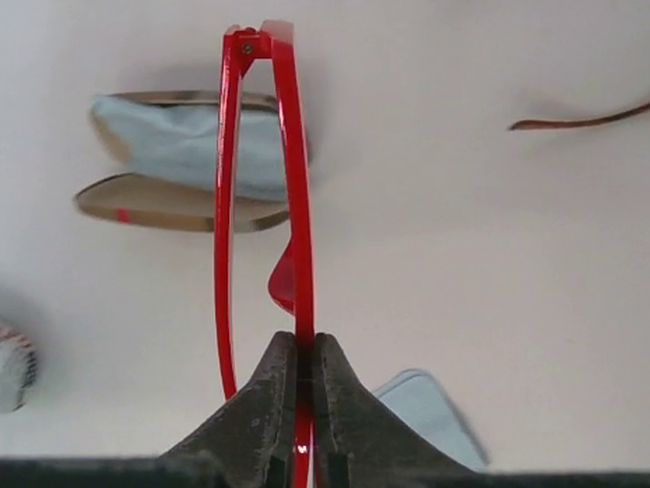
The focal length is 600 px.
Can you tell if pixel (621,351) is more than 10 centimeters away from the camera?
yes

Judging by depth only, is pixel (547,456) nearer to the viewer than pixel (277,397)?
no

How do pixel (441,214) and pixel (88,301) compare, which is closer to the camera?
pixel (441,214)

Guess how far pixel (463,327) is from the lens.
approx. 34.0 centimeters

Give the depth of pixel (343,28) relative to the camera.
approx. 39.8 centimeters

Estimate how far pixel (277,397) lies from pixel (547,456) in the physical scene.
approx. 26.3 centimeters

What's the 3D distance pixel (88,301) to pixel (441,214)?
approx. 26.6 centimeters

